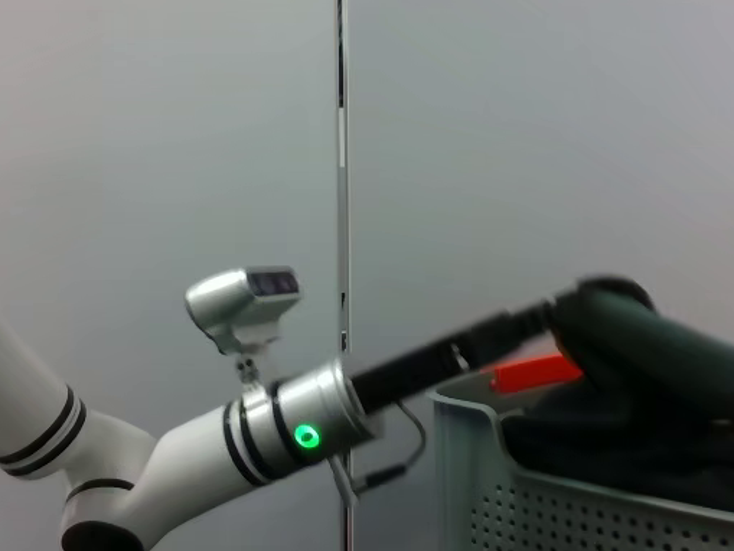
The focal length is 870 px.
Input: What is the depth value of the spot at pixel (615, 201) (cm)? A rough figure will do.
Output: The depth is 78cm.
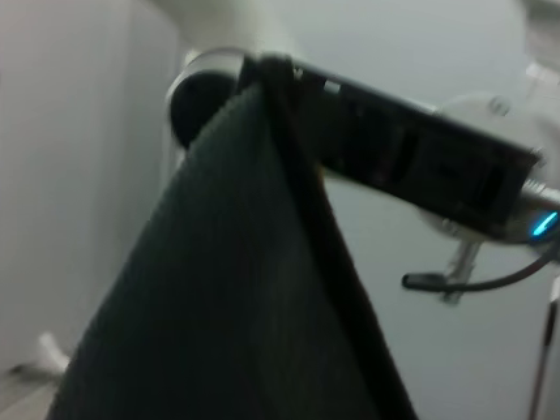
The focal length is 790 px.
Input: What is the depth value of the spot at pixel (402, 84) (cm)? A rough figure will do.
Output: The depth is 70cm.
